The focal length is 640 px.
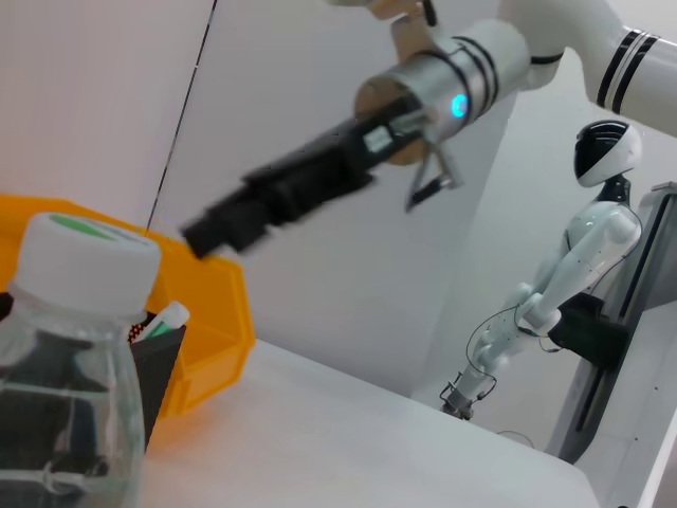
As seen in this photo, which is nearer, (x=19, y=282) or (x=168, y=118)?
(x=19, y=282)

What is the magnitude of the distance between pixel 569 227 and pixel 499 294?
48.5cm

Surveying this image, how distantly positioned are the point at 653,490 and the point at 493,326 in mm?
655

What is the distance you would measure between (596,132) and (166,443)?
1.82 metres

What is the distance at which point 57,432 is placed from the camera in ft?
0.51

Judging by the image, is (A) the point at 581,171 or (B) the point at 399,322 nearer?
(B) the point at 399,322

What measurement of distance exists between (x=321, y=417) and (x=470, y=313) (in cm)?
207.1

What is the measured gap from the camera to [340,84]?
0.82m

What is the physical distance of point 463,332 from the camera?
260.0 cm

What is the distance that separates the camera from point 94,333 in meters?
0.15

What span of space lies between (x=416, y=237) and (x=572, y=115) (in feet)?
6.36

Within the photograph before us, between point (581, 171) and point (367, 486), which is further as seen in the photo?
point (581, 171)

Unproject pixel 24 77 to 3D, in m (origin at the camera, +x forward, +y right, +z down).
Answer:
(0.573, -0.269, -0.158)

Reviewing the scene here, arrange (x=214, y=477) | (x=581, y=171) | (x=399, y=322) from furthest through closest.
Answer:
(x=581, y=171), (x=399, y=322), (x=214, y=477)

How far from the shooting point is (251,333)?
554 millimetres

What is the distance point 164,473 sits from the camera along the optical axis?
0.41 m

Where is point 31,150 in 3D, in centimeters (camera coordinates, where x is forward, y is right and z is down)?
(61.2, -28.2, -10.0)

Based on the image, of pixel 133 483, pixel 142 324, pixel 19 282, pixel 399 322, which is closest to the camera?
pixel 19 282

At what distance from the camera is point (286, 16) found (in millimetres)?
836

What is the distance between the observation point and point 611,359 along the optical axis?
1.98 m

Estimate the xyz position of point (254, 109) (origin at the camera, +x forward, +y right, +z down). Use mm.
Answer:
(851, -101, -194)

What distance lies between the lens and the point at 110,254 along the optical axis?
147 mm

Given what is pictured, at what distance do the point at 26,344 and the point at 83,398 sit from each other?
19mm
